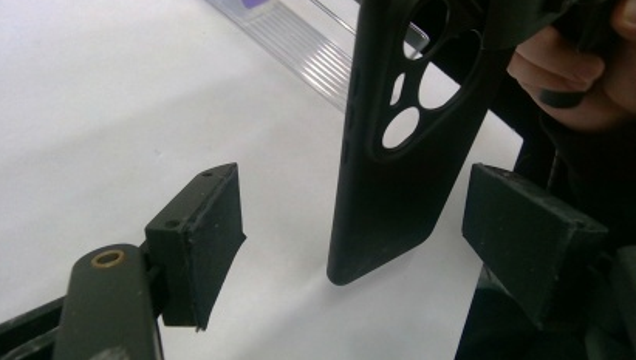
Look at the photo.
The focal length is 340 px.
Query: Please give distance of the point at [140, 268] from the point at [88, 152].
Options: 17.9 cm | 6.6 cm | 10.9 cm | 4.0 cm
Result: 17.9 cm
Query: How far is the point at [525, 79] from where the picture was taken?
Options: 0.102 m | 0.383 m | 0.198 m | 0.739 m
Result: 0.198 m
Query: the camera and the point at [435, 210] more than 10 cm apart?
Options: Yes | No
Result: Yes
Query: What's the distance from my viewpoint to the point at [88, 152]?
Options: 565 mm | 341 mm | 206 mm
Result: 206 mm
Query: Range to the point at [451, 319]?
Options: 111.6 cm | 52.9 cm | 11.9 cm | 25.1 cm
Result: 25.1 cm
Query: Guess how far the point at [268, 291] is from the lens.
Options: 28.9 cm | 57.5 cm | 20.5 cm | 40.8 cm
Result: 20.5 cm
